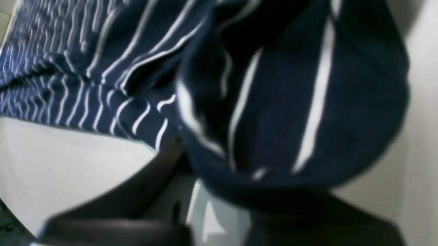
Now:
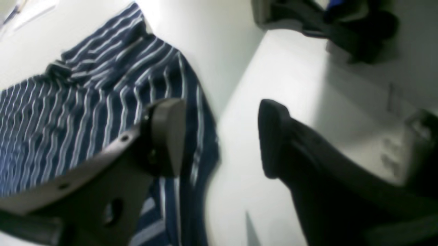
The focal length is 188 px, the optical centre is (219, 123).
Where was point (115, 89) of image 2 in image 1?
out of view
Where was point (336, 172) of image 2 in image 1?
on the gripper
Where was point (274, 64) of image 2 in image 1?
out of view
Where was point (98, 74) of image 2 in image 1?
out of view
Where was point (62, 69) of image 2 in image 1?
out of view
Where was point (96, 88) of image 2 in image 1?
out of view
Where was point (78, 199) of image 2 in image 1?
on the gripper
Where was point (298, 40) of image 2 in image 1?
out of view
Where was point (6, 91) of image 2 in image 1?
out of view
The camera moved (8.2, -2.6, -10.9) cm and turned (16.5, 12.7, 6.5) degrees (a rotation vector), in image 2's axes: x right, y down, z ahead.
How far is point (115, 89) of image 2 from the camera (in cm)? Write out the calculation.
In image 1: out of view, so can't triangulate
Depth ~ 30.9 cm
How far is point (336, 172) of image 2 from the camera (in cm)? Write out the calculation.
In image 1: it moves with the camera, so can't triangulate
Depth ~ 5.8 cm
